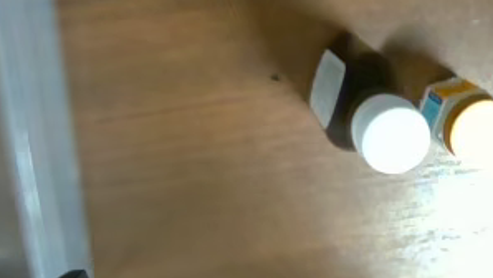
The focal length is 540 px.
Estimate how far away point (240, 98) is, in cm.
32.1
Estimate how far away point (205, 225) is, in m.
0.34
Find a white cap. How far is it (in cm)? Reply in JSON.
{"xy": [389, 124], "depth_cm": 21.9}
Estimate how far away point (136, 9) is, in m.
0.30
